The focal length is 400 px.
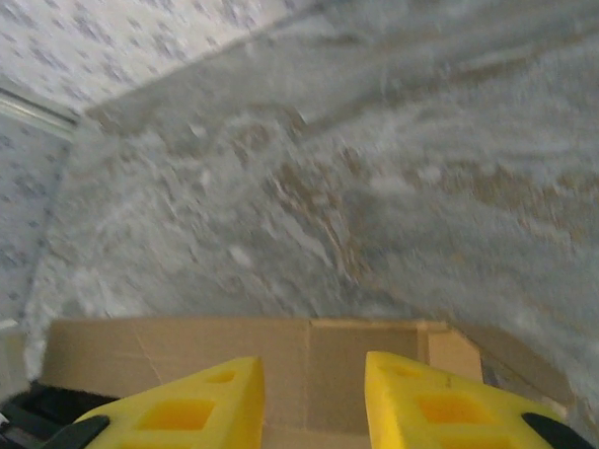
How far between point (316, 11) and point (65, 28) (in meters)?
0.311

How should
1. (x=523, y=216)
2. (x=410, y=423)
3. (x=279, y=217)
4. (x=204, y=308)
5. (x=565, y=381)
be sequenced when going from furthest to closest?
(x=204, y=308) → (x=279, y=217) → (x=523, y=216) → (x=565, y=381) → (x=410, y=423)

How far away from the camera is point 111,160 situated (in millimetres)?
573

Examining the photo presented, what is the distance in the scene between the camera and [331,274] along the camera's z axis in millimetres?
312

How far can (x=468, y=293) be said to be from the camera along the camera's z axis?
0.817ft

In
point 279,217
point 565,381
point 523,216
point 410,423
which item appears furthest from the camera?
point 279,217

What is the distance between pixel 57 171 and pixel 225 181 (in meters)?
0.438

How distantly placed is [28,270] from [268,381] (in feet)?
2.119

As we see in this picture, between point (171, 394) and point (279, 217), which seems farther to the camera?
point (279, 217)

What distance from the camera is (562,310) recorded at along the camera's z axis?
21.8cm

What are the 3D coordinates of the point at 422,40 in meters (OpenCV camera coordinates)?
(0.100, -0.151, 0.318)

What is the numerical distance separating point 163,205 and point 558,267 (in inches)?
15.69

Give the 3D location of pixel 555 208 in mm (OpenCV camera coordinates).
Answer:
(154, -10, 232)

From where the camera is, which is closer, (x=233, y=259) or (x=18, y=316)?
(x=233, y=259)

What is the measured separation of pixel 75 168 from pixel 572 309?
675 mm

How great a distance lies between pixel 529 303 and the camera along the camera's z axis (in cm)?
22.8

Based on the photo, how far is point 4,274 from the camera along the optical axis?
2.023 feet

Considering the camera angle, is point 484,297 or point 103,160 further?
point 103,160

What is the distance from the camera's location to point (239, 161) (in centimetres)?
41.0

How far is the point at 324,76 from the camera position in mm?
370

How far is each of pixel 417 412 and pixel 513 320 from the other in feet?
0.657

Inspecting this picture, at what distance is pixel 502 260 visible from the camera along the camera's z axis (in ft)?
0.795

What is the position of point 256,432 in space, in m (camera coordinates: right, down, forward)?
(-0.009, 0.046, 0.087)
